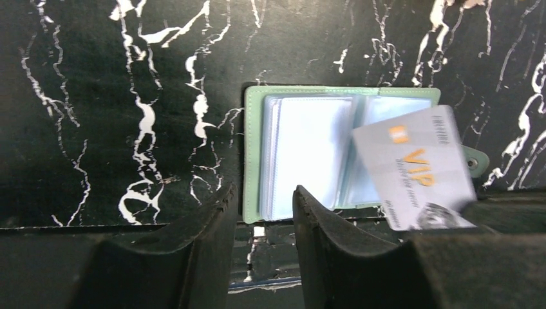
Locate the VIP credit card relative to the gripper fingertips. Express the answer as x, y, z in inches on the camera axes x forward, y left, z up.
(0.7, -3.4, 1.0)
